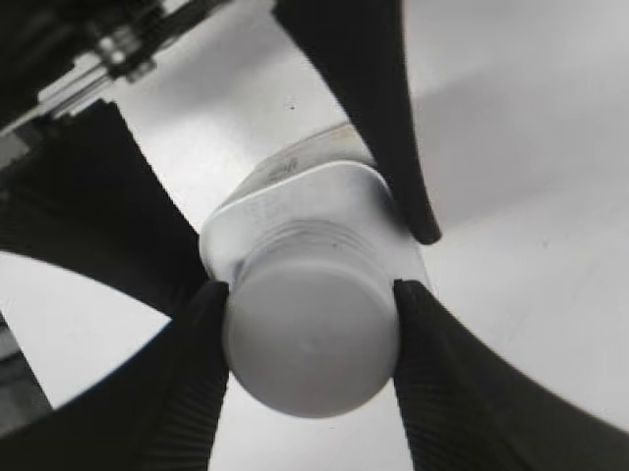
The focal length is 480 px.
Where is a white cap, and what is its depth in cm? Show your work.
Location: (311, 342)
Opposite edges: (311, 230), (311, 416)
Size in pixels = 416 − 230 = 186 px
Real size ≈ 4.1 cm
Distance from the camera = focal length × real size ÷ size in pixels = 480 × 4.1 ÷ 186 = 10.6 cm
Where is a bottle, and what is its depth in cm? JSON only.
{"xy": [311, 242], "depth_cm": 10.3}
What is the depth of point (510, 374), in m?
0.078
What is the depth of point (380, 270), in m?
0.107
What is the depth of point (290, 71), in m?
0.207
